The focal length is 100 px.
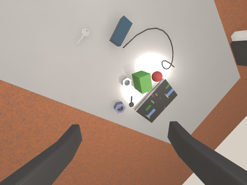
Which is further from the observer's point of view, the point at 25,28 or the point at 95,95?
the point at 95,95

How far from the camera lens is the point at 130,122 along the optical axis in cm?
44.5

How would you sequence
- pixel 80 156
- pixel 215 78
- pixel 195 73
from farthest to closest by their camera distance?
pixel 80 156 > pixel 215 78 > pixel 195 73

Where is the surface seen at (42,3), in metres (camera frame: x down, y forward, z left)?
(-0.197, 0.220, 0.181)

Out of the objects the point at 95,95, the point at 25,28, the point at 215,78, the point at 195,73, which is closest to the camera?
the point at 25,28

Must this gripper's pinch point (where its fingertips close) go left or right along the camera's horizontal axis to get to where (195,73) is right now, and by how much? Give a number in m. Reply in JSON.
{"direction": "right", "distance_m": 0.338}

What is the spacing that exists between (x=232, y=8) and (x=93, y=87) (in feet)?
7.203

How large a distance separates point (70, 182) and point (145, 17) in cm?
227.1

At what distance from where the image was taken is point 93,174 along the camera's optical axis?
1672 millimetres

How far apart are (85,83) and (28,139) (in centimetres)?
132.4

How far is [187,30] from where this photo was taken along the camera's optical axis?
36.8 cm

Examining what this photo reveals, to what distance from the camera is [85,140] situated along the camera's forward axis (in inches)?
53.18

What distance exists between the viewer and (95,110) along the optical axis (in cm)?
36.4

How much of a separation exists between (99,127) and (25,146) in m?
0.817

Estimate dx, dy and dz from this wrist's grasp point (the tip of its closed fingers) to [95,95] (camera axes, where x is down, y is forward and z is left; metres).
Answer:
(-0.030, 0.239, 0.098)

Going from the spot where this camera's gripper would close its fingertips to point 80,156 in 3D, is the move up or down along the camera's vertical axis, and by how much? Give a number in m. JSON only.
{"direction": "down", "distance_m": 0.883}

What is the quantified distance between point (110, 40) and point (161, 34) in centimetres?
18.4

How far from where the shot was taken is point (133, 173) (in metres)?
2.087

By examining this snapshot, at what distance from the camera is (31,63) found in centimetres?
25.2

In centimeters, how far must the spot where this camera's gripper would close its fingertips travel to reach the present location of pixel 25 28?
31.7

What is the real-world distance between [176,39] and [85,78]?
1.172 feet

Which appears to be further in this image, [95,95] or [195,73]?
[195,73]

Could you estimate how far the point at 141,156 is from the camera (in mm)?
1947

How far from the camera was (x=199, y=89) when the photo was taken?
20.70 inches

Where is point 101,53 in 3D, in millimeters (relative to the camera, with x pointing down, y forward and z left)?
(-118, 298, 66)

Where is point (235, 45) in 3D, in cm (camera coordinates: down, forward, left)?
(-74.2, 155.9, -177.3)
